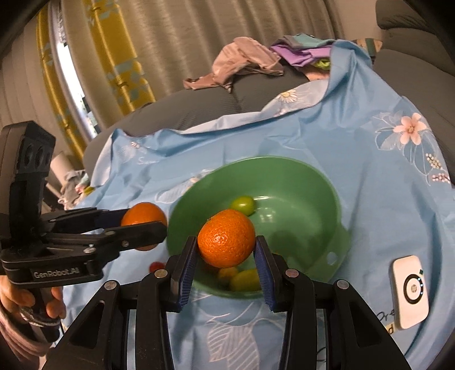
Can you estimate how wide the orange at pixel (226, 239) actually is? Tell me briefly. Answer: Close to 3.5cm.
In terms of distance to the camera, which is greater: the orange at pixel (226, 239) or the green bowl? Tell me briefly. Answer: Looks like the green bowl.
